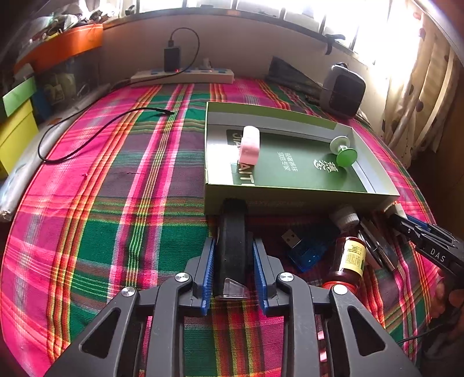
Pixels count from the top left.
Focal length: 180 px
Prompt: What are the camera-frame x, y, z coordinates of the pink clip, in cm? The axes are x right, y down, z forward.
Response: (1.7, -4.2, 16.8)

